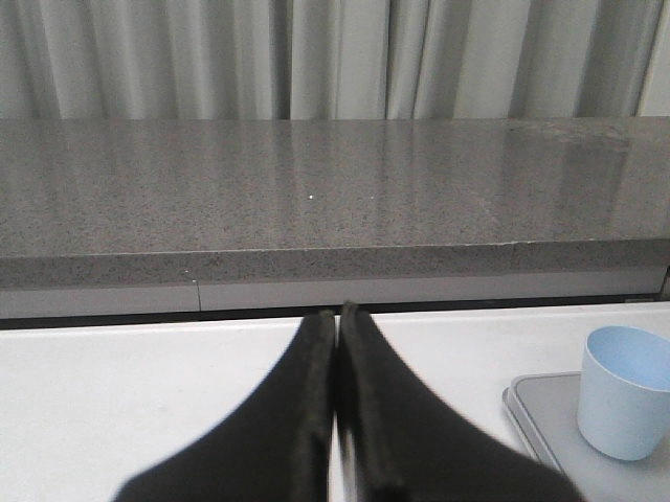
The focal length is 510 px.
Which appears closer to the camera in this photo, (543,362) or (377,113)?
(543,362)

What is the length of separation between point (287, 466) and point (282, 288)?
0.555 m

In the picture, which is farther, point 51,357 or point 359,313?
point 51,357

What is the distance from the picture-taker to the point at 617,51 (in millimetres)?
1171

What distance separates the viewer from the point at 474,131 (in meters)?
1.080

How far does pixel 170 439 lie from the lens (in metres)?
0.461

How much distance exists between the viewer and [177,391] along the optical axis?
1.687ft

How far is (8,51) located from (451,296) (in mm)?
1013

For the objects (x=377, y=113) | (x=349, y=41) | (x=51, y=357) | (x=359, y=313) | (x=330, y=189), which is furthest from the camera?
(x=377, y=113)

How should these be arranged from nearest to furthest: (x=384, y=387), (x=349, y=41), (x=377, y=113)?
1. (x=384, y=387)
2. (x=349, y=41)
3. (x=377, y=113)

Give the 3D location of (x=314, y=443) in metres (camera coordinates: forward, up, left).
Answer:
(0.071, -0.030, 0.003)

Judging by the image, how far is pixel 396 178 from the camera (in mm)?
800

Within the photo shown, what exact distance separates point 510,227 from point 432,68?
605mm

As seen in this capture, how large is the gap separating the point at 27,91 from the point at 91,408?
873 millimetres

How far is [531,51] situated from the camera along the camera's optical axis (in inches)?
46.14

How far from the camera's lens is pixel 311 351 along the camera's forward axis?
0.329ft

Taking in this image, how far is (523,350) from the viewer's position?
57.7 centimetres

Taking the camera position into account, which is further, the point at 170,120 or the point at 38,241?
the point at 170,120

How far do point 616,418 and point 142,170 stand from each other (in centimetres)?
71.0

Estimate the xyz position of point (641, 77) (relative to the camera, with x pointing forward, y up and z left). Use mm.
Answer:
(1182, 343, -697)

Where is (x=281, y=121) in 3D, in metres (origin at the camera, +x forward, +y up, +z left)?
(1.134, 0.234, 0.121)

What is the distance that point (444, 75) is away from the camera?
3.822 feet

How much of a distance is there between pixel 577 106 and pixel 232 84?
0.792m
